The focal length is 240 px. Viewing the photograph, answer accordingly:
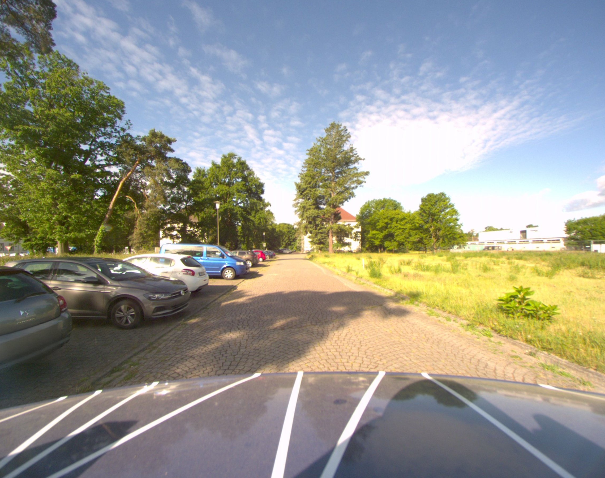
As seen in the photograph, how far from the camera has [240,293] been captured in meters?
9.64

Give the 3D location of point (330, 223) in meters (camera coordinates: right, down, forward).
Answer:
(6.83, -3.78, 58.74)

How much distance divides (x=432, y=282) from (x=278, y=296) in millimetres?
6611

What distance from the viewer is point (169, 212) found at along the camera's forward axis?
47451 millimetres

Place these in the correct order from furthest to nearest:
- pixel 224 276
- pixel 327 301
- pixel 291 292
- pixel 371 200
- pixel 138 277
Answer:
pixel 371 200
pixel 224 276
pixel 291 292
pixel 327 301
pixel 138 277

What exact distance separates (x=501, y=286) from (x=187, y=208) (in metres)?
51.8

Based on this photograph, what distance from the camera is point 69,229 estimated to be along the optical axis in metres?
33.3

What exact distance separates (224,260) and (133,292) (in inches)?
316

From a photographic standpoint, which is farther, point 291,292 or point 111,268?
point 291,292

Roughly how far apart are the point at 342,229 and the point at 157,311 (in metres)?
45.6

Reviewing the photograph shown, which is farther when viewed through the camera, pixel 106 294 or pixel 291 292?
pixel 291 292

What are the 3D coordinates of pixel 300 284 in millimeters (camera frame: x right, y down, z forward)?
(-99, 2162, 11284)

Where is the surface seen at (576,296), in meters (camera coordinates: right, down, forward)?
(8.96, 1.87, 7.85)

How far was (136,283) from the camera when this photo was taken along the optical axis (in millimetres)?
5603

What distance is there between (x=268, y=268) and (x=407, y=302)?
15.2 meters

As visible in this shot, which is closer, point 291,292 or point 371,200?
point 291,292

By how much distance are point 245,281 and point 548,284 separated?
44.7 ft

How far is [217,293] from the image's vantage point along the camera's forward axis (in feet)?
31.6

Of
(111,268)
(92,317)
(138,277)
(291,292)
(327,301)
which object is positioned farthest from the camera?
(291,292)

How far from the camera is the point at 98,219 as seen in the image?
115 feet

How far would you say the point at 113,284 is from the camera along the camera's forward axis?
5.33 m

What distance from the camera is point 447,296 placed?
7.35 m

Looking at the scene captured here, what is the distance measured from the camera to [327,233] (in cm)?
6002
